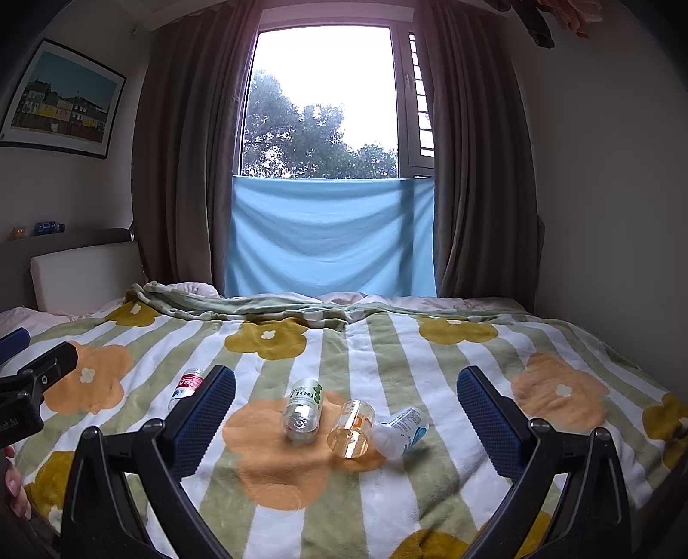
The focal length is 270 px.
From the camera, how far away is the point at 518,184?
3.124 ft

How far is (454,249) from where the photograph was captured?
1152mm

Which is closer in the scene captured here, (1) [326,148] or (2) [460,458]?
(2) [460,458]

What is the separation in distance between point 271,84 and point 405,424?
1.654 metres

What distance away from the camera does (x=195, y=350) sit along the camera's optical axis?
2.009ft

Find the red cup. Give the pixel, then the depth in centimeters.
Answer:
[188,385], 40.6 centimeters

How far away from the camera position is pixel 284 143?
122.1cm

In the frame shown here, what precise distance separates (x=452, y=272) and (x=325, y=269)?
62.8 centimetres

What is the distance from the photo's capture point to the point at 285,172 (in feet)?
4.140

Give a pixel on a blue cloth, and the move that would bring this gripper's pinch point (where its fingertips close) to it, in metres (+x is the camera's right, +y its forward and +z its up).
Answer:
[331, 237], offset (-0.053, 1.172, 0.316)

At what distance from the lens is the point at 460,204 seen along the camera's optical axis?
1048mm

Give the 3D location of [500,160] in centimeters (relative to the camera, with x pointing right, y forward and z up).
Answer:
(71.6, 92.6, 59.8)

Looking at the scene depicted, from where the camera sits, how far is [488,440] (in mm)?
80

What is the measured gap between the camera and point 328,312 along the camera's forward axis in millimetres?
823

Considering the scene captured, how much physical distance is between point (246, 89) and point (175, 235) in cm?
92.4

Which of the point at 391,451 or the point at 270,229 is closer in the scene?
the point at 391,451

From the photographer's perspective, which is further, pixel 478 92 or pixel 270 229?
pixel 270 229

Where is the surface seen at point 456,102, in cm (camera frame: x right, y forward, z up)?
(49.1, 84.3, 82.0)

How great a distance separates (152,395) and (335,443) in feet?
1.323

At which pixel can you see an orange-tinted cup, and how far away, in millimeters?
(353,430), 340 millimeters

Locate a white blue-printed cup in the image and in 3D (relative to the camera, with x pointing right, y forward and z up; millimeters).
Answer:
(402,430), at (86, 334, -195)
